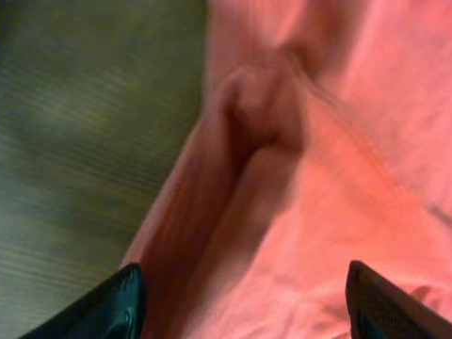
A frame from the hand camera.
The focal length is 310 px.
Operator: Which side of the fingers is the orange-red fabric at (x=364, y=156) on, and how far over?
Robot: Maybe 0.065 m to the right.
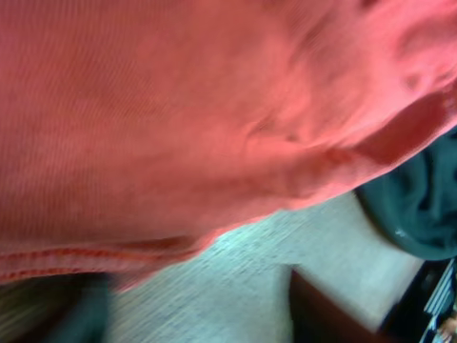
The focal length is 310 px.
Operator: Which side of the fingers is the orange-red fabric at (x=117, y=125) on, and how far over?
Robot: Maybe 0.018 m to the left.
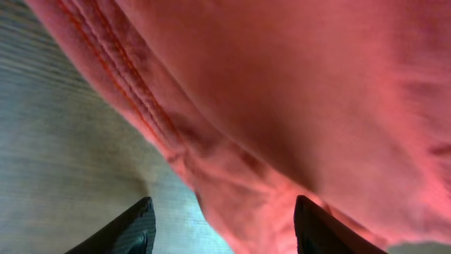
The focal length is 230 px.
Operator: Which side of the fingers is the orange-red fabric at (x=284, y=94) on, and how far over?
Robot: Maybe 0.025 m to the right.
